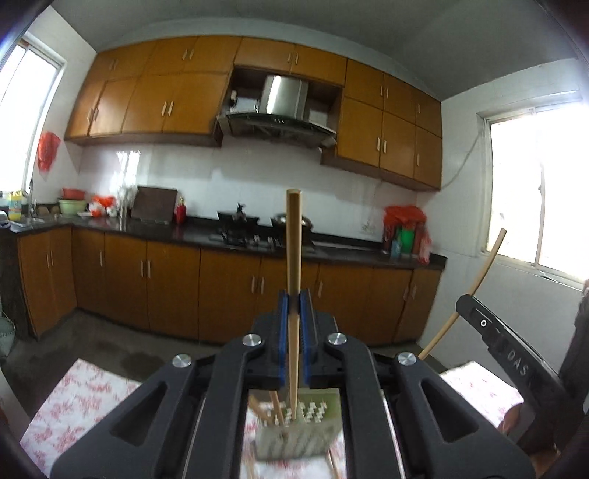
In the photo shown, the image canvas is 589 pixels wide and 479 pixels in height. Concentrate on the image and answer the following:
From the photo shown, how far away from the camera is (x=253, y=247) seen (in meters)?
1.351

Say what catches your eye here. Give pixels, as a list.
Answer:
- flowered tablecloth (81, 402)
- chopstick (293, 240)
- holder (274, 409)

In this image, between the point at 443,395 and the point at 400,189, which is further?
the point at 400,189

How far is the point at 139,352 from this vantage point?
1.063 meters

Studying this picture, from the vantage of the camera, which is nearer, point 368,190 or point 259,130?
point 259,130

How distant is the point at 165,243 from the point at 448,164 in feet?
7.634

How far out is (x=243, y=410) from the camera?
5.2 cm

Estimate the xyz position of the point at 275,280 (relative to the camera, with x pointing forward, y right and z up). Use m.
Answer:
(1.357, -0.106, -0.245)

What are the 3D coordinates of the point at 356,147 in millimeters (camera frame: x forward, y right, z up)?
(1530, 466, 683)

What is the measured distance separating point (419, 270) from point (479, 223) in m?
0.619

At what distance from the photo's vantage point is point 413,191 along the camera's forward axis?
205.9 cm

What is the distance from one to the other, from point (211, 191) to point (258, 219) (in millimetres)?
554

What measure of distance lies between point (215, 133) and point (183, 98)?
1.274ft

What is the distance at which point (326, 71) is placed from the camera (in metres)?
1.398

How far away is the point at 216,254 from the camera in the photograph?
1.270 meters

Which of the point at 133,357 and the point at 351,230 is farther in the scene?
the point at 351,230

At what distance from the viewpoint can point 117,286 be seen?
116.6 cm

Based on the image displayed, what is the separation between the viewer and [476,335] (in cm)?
112.1
